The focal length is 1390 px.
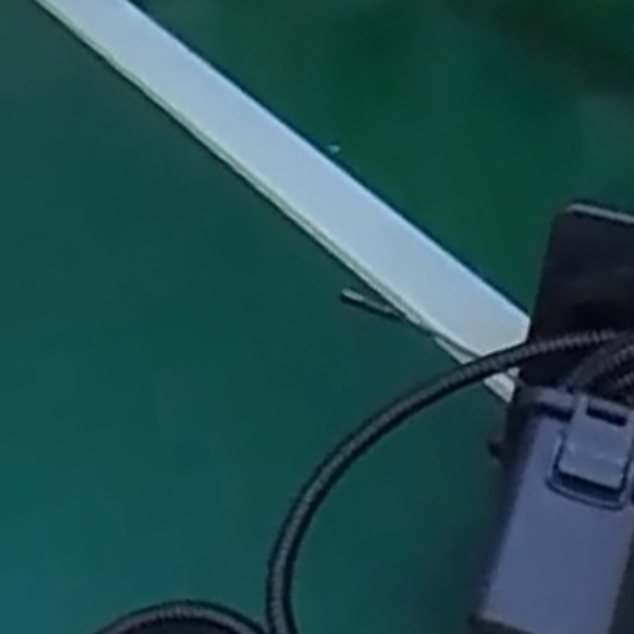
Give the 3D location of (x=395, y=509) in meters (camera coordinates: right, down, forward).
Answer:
(0.028, 0.069, 0.501)

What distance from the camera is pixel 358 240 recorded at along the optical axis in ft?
2.366

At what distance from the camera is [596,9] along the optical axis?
0.995 meters

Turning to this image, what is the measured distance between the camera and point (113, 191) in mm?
726

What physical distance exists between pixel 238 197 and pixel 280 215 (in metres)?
0.025

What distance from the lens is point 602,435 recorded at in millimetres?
432

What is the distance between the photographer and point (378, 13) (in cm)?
105.9

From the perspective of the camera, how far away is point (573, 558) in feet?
1.390

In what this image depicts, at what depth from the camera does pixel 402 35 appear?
1.058 m

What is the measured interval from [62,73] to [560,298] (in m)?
0.368

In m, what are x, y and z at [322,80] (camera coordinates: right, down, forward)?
(0.004, -0.184, 1.076)

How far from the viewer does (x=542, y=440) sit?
0.442m

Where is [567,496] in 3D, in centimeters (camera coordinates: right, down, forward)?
(7.7, 5.5, 42.9)

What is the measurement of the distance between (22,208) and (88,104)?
7.1 cm

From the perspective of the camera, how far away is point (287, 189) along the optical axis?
73.3 cm
